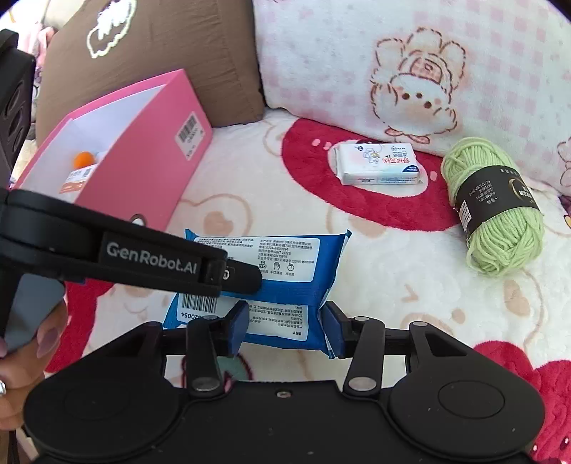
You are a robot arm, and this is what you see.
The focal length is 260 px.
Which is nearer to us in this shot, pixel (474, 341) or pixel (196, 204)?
pixel (474, 341)
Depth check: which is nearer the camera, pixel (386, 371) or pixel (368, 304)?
pixel (386, 371)
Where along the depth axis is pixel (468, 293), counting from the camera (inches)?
approx. 6.9 in
